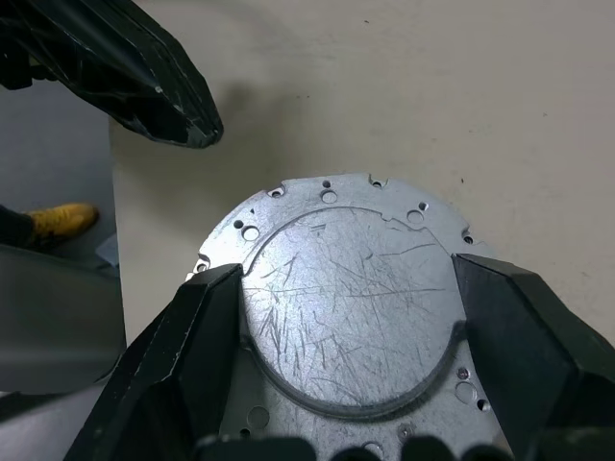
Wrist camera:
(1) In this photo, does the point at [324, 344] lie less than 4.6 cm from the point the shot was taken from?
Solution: Nope.
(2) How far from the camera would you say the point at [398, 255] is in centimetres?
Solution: I'd estimate 9.9 cm.
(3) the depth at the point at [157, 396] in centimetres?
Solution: About 5.9 cm from the camera.
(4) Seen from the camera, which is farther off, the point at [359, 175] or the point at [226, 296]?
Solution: It's the point at [359, 175].
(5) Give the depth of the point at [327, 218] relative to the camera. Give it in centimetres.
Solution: Roughly 10.3 cm.
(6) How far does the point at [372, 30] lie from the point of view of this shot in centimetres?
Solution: Around 19.9 cm.
